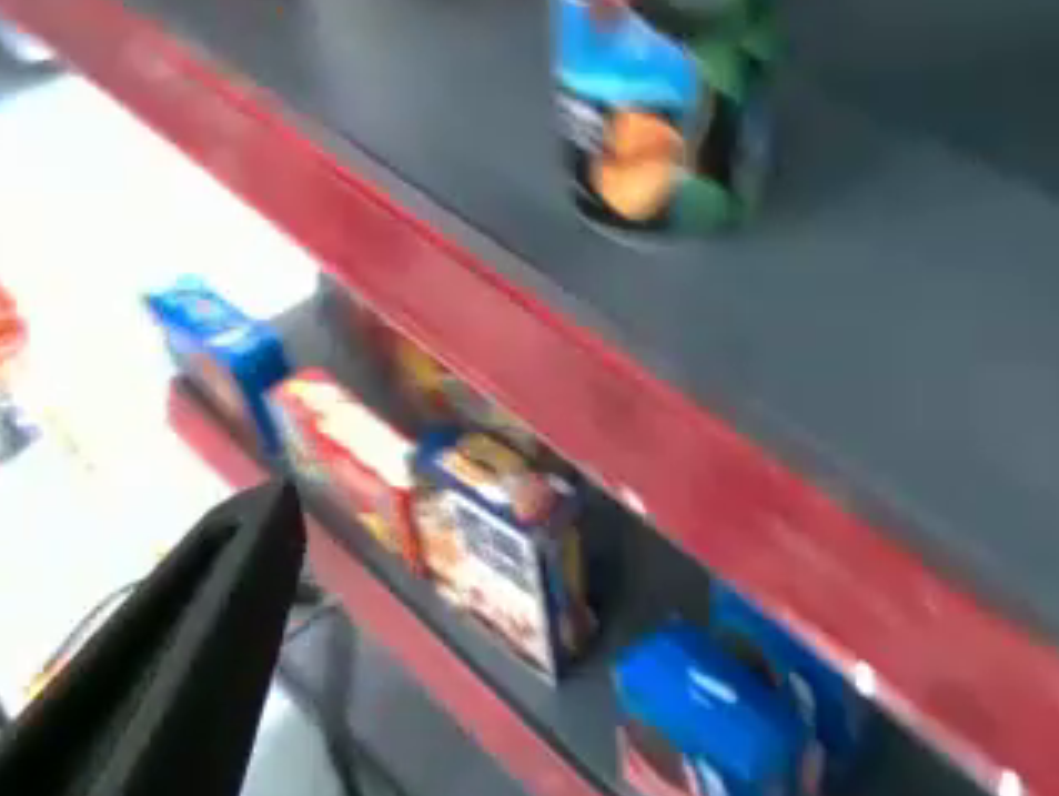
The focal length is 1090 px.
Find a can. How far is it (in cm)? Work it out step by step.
Position in the image: (661, 14)
Edges: (557, 93), (767, 93)
Apparent span = 767 − 557 = 210 px
Real span ≈ 6.0 cm
Distance from the camera = focal length × real span / apparent span = 1090 × 6.0 / 210 = 31.1 cm
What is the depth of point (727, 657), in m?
0.569
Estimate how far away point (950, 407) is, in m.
0.292
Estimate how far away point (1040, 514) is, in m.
0.270
